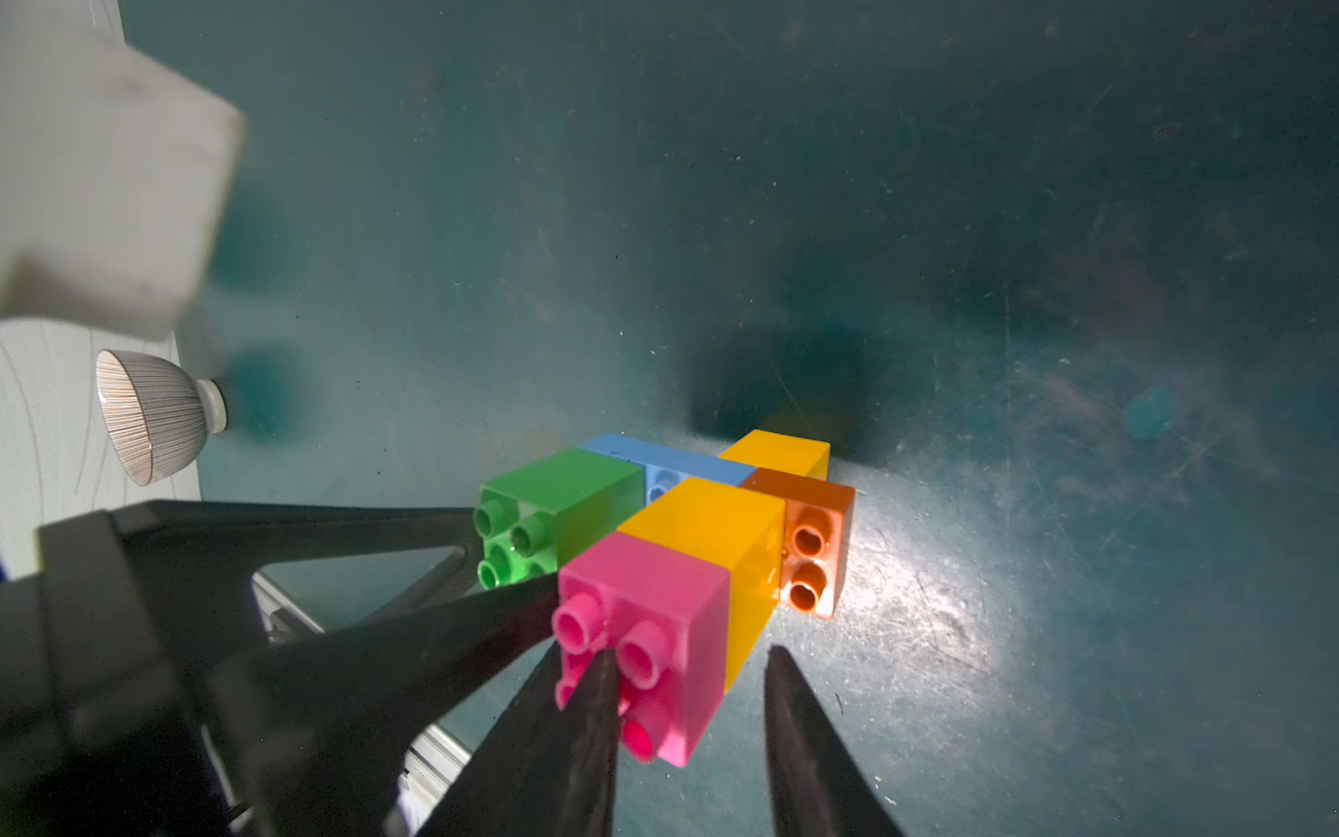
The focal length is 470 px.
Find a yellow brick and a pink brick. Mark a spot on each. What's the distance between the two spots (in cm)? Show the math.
Yellow brick: at (764, 448), depth: about 16.5 cm
Pink brick: at (644, 605), depth: about 8.5 cm
Offset across the image: about 4.3 cm
Depth offset = 16.5 - 8.5 = 8.0 cm
Straight-line distance = sqrt(offset across the image^2 + depth offset^2) = sqrt(4.3^2 + 8.0^2) = 9.1 cm
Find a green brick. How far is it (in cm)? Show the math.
Pixel: (551, 507)
Edges: (483, 539), (643, 480)
Span in pixels = sqrt((643 - 483)^2 + (539 - 480)^2) = 171 px
True span: about 4.9 cm
Distance = focal length * true span / span in pixels = 470 * 4.9 / 171 = 13.5 cm
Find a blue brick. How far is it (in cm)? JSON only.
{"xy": [667, 463], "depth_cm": 15.3}
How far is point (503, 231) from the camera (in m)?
0.24
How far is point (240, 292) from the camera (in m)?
0.39
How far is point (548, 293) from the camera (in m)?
0.23
